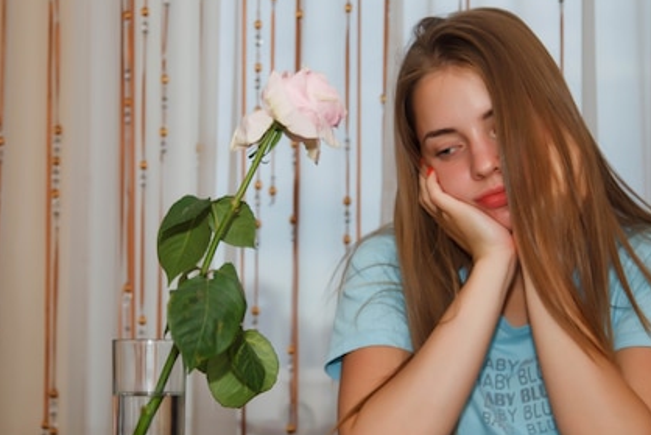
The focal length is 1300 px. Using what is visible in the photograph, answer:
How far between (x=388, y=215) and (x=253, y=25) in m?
0.46

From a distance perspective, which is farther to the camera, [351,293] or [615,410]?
[351,293]

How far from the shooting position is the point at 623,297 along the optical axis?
63.1 inches

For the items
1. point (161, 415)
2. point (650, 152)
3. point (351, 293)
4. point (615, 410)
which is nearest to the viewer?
point (161, 415)

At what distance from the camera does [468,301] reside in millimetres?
1518

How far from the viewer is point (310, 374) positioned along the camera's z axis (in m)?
2.44

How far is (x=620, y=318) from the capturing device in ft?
5.19

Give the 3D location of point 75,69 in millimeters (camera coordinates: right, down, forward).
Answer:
(-485, -287, 2525)

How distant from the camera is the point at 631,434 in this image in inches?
55.9

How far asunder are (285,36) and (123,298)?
1.94ft

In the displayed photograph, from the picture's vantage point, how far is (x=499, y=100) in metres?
1.58

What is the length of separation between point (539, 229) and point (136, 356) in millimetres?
685

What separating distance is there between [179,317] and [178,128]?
158cm

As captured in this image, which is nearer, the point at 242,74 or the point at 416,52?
the point at 416,52

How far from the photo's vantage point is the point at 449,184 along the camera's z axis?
1665mm

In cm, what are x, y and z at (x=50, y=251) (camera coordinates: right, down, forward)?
(-54, 7, 256)

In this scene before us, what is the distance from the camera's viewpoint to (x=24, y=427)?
2.56 m

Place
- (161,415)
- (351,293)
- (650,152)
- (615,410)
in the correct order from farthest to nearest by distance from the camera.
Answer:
(650,152) > (351,293) > (615,410) > (161,415)

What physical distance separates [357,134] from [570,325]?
3.40 ft

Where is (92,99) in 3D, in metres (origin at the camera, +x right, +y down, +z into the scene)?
(-0.45, -0.23, 2.52)

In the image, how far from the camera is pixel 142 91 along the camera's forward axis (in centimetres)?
254

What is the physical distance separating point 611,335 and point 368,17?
1.10m

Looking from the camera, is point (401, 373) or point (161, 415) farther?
point (401, 373)
